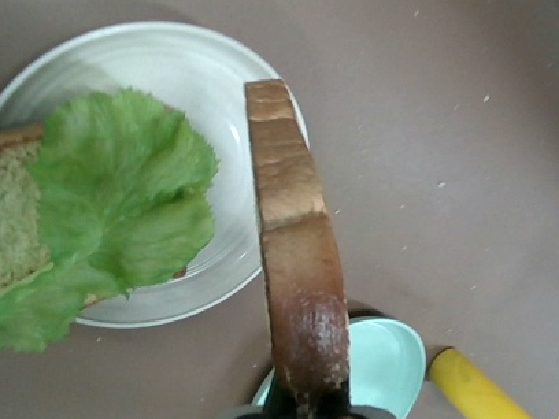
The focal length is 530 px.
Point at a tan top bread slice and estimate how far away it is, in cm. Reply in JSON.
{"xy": [300, 252], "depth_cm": 13.2}
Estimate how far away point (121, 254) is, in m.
0.30
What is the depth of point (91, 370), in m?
0.38
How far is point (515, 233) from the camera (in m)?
0.60
